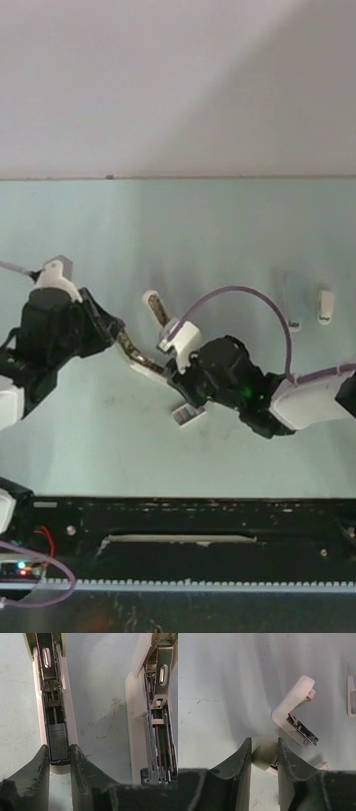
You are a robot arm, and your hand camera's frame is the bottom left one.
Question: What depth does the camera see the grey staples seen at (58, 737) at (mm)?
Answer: Around 138 mm.

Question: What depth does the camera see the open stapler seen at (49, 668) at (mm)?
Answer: Around 134 mm.

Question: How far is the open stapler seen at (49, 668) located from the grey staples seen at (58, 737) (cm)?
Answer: Around 4.9 cm.

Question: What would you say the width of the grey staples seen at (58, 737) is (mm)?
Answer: It measures about 13 mm.

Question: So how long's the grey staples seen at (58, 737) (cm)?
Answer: around 2.6 cm

